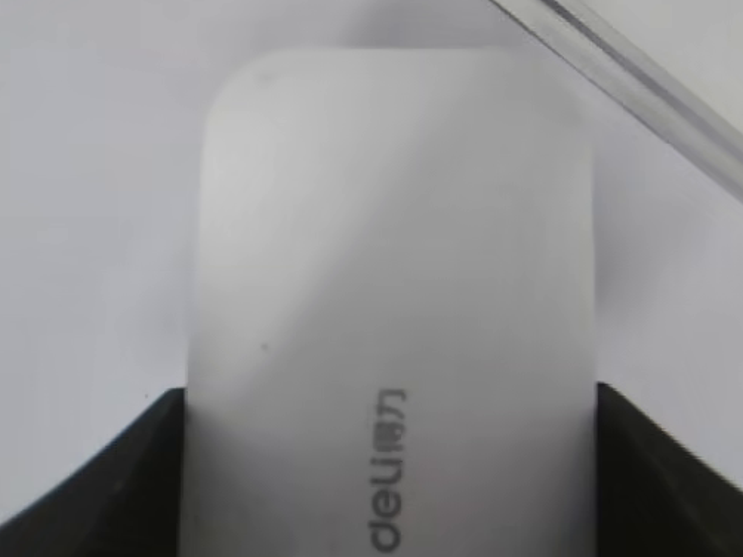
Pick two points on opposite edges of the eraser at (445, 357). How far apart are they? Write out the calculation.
Physical span ≈ 5.8 cm
Edge pixels: (188, 357), (594, 357)
Span in the image = 594 - 188 = 406 px
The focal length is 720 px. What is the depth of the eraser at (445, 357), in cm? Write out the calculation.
Distance = focal length * physical span / span in the image = 720 * 5.8 / 406 = 10.3 cm
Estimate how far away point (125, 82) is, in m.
0.235
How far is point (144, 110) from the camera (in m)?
0.235
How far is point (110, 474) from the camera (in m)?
0.089
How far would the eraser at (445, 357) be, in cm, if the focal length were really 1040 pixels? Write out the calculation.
Distance = focal length * physical span / span in the image = 1040 * 5.8 / 406 = 14.9 cm
